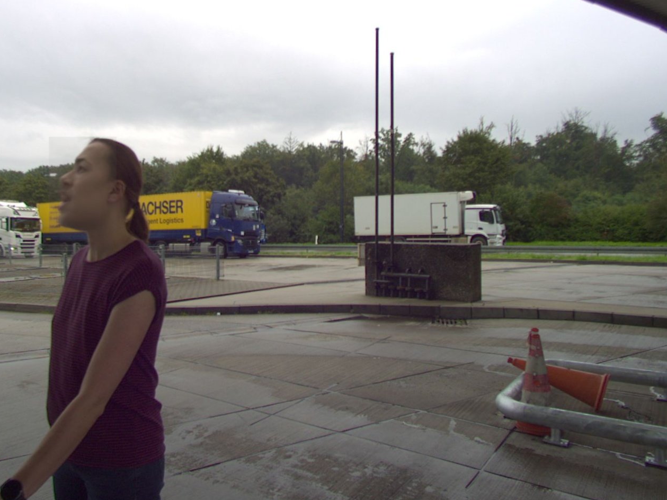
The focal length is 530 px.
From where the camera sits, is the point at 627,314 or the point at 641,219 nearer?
the point at 627,314

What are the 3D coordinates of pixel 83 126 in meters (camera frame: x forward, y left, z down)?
(1.24, 0.62, -0.30)

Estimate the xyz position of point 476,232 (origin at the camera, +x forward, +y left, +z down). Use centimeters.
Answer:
(3651, -927, -119)

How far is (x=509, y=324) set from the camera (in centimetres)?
882

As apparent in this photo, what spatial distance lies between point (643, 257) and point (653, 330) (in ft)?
61.9

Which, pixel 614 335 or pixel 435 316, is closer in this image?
pixel 614 335

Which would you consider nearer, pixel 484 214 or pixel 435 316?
pixel 435 316

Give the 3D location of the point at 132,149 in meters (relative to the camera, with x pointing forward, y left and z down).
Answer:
(1.25, 0.49, -0.24)

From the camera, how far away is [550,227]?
43.6m

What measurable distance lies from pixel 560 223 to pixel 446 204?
40.4 feet

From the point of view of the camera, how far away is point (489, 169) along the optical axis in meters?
44.0

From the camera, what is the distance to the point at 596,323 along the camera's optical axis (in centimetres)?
873

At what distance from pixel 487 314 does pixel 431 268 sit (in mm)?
1352

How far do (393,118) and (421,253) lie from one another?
257cm

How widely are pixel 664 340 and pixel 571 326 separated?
1.22 m

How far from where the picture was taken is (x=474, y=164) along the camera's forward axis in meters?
44.1

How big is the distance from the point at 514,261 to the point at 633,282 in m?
9.56

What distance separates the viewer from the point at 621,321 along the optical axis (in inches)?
346

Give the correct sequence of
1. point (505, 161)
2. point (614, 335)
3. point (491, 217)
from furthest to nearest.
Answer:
point (505, 161), point (491, 217), point (614, 335)

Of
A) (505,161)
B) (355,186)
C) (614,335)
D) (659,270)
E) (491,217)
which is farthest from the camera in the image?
(355,186)

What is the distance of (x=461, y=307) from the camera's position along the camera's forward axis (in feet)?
31.0

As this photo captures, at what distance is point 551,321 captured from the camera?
8894 mm

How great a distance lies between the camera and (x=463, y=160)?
44877mm
